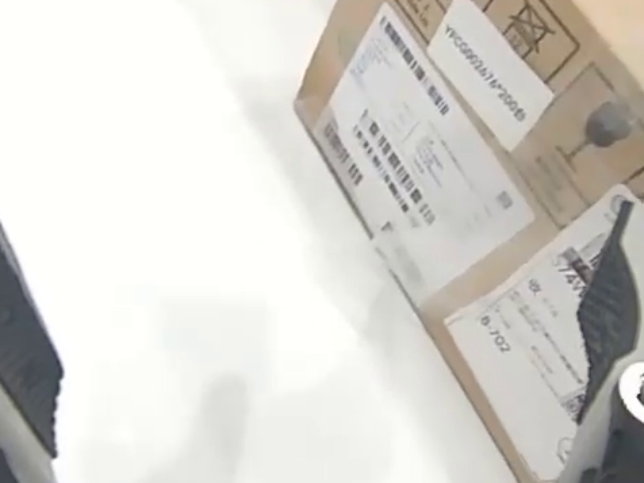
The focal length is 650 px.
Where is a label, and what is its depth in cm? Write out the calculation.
Position in the image: (467, 45)
Edge pixels: (441, 20), (534, 125)
Apparent span = √((534 − 441)² + (125 − 20)²) = 140 px
Actual span ≈ 4.9 cm
Depth = focal length × actual span ÷ apparent span = 650 × 4.9 ÷ 140 = 22.8 cm
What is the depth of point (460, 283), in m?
0.26
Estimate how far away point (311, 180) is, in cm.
32.2
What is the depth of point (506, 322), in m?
0.24
